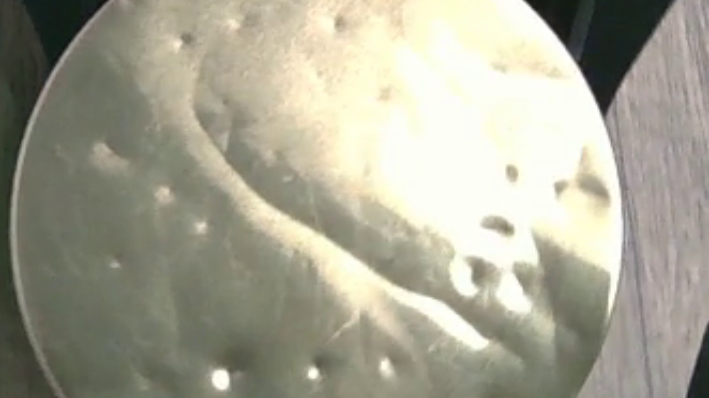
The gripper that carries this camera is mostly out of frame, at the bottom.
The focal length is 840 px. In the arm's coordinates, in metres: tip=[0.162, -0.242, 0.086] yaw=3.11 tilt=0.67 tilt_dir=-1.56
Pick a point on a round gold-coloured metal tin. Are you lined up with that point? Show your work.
Round gold-coloured metal tin: pixel (315, 242)
Where the gripper would land, going straight down: (309, 371)
Offset right in the image ≈ 0.001 m
Offset up in the image ≈ 0.016 m
Image right, in the arm's axes = (cos(yaw), sin(yaw)) = (cos(3.11), sin(3.11)) = (-1.000, 0.032)
Image up, in the arm's axes = (-sin(yaw), cos(yaw)) = (-0.032, -1.000)
Move = offset right × image right + offset up × image up = 0.001 × (-1.000, 0.032) + 0.016 × (-0.032, -1.000) = (-0.002, -0.016) m
New position = tip + move = (0.162, -0.242) + (-0.002, -0.016) = (0.160, -0.258) m
Length of the move = √((-0.002)² + (-0.016)²) = 0.016 m
Lined up (within 0.02 m)? 0.016 < 0.02, so yes
